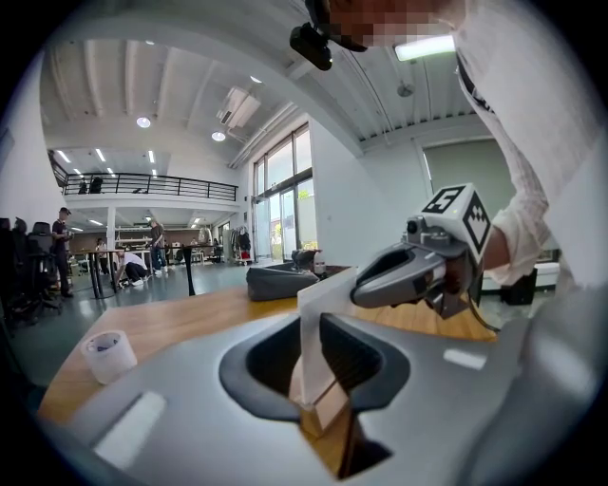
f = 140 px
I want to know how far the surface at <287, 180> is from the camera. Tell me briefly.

408 cm.

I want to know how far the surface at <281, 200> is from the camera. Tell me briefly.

438 cm.

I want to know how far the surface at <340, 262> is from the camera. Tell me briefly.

296 cm.

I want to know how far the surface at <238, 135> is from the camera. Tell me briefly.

405 cm.

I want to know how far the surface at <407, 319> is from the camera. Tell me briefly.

32 cm.

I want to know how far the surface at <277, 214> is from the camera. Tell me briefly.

453 cm.

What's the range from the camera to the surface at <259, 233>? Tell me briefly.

Close to 488 cm.

